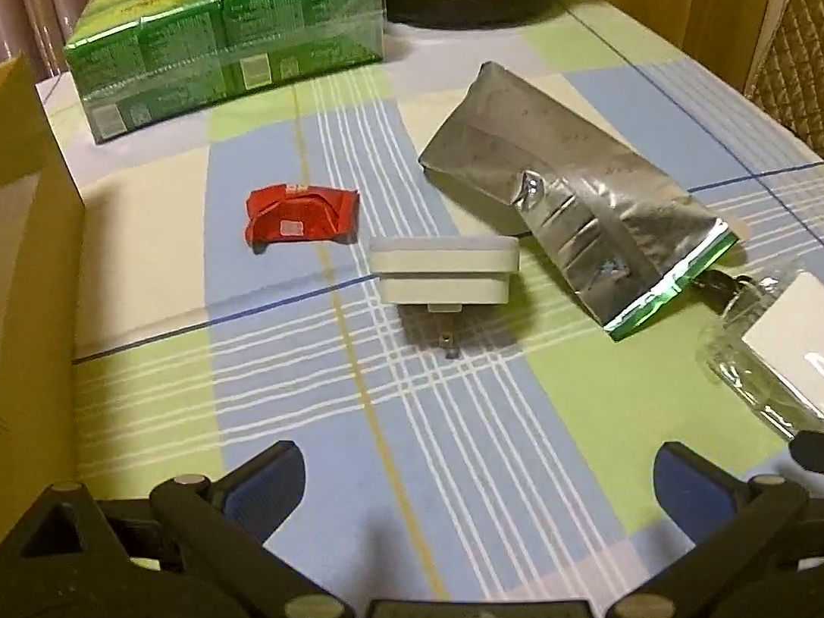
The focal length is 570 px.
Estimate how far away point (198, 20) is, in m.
0.348
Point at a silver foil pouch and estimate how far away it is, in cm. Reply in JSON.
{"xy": [571, 202], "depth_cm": 26.9}
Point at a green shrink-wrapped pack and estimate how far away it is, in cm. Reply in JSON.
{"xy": [226, 29], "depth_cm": 36.6}
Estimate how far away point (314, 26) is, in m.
0.397
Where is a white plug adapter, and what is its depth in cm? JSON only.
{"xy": [443, 268], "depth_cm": 22.9}
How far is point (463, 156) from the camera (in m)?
0.305
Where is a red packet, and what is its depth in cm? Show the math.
Position in the image: (300, 214)
Edges: (298, 186), (304, 242)
Size in the image = sqrt((304 - 298)^2 + (242 - 186)^2) = 56 px
Real size: about 3.2 cm
Distance = focal length * real size / size in the image = 570 * 3.2 / 56 = 32.6 cm
